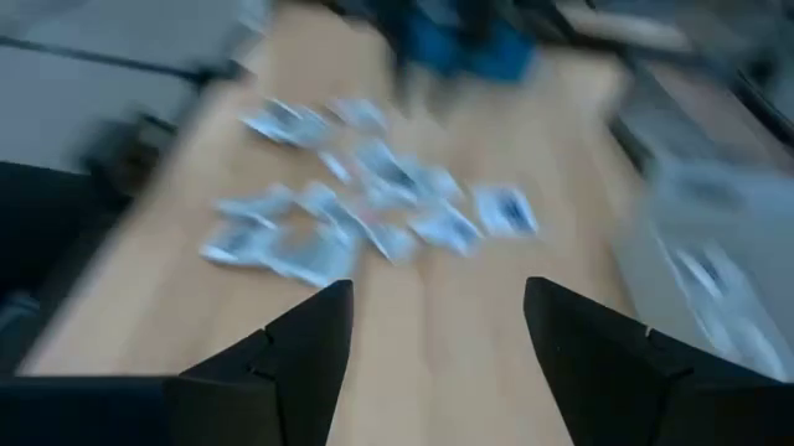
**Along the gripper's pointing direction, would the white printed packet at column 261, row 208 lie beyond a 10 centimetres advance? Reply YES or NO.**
YES.

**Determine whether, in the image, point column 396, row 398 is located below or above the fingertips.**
Below.

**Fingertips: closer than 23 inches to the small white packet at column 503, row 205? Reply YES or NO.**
YES.

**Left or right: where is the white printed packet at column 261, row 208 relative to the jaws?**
Left.

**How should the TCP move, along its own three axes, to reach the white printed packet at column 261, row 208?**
12.2 centimetres left, then 4.7 centimetres down, then 20.9 centimetres forward.

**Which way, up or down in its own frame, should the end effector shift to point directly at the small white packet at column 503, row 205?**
Down.

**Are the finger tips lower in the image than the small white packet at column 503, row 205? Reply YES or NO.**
YES.

